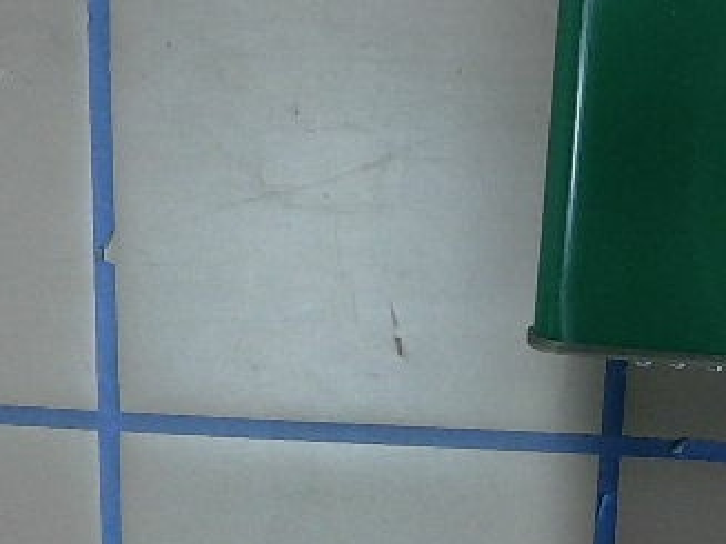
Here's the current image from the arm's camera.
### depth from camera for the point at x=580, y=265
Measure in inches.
15.4in.

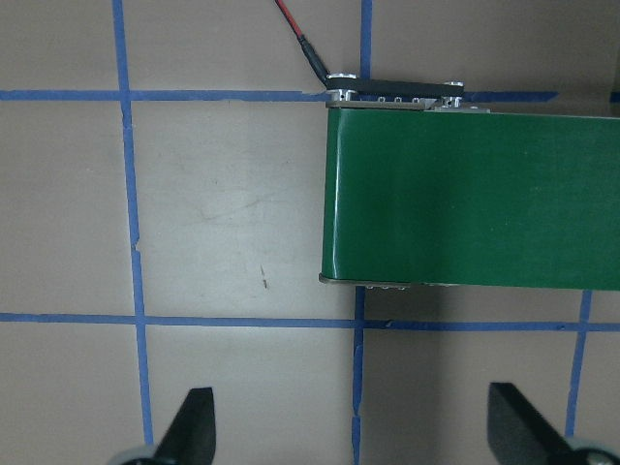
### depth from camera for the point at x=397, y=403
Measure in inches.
19.9in.

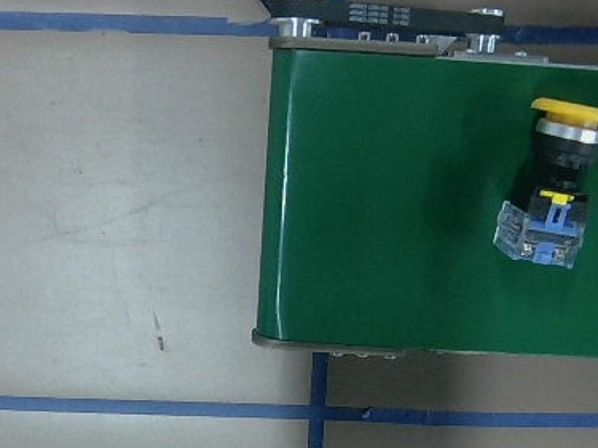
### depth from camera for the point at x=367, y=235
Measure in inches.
15.1in.

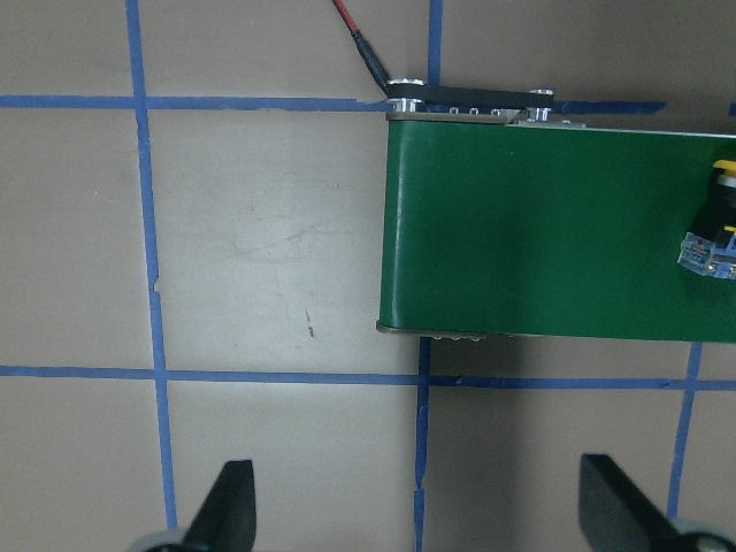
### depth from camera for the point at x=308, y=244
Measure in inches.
18.0in.

